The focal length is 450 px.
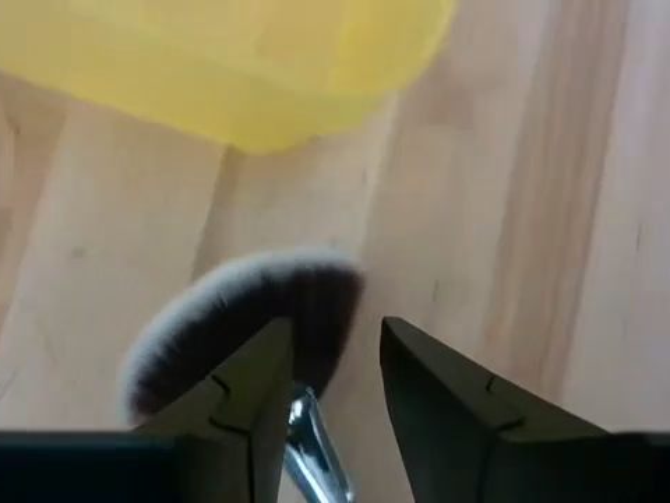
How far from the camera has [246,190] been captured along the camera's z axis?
130mm

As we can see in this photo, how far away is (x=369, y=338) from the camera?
5.45 inches

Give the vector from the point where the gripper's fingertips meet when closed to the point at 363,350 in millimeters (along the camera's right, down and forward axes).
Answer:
(7, 10, 28)

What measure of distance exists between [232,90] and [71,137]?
4.7 cm

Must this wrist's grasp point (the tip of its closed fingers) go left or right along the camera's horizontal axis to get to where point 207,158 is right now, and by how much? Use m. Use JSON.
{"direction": "left", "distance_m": 0.038}

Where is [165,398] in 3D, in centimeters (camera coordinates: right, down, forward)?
(-4.6, 4.0, 11.7)

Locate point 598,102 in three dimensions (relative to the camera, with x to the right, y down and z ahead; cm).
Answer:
(9.1, -5.2, 16.5)

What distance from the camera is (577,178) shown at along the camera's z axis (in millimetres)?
161

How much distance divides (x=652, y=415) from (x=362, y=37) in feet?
0.530

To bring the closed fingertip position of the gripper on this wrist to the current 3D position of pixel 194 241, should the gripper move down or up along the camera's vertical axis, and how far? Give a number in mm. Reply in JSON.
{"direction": "up", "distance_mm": 23}

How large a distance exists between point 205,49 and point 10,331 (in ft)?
0.314

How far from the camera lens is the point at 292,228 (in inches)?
5.26

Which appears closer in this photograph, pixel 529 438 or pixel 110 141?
pixel 529 438

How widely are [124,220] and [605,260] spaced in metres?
0.157

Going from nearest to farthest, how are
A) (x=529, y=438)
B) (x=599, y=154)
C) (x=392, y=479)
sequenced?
1. (x=529, y=438)
2. (x=392, y=479)
3. (x=599, y=154)

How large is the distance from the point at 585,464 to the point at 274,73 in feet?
0.405

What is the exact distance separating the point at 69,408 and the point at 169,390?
0.028 m

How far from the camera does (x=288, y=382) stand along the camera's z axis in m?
0.089

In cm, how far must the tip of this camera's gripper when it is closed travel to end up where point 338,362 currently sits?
2.8

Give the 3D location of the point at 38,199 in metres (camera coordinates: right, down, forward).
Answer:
(-0.080, -0.014, 0.116)

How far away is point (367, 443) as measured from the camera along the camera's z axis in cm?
13.7

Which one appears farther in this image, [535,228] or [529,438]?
[535,228]

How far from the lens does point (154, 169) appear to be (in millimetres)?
124

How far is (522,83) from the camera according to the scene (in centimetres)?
15.7

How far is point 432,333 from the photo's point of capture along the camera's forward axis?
0.471 feet

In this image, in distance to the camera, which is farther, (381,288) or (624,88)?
(624,88)

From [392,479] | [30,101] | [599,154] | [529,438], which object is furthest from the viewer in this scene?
[599,154]
